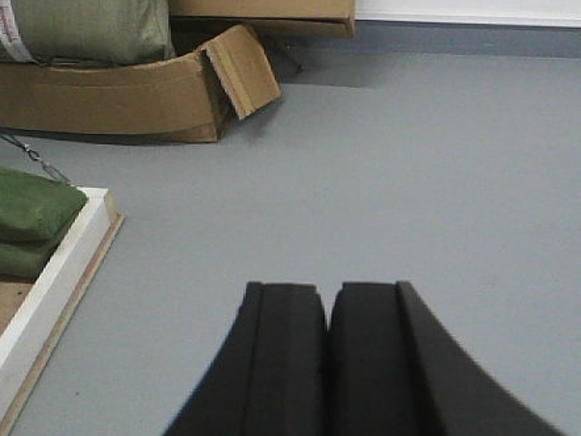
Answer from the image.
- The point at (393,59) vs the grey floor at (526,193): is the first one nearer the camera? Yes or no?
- no
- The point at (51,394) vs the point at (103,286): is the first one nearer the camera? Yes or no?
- yes
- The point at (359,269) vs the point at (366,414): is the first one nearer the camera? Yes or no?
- no
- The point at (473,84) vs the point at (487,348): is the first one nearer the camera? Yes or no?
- no
